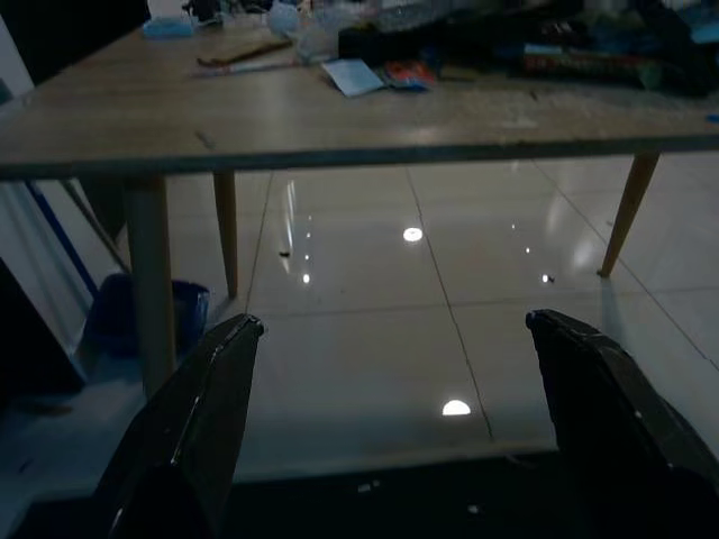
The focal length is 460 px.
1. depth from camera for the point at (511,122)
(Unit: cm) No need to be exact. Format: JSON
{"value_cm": 43}
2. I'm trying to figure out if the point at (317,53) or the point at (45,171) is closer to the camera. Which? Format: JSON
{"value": "point at (45,171)"}
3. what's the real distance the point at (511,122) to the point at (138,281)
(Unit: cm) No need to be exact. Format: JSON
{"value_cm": 47}
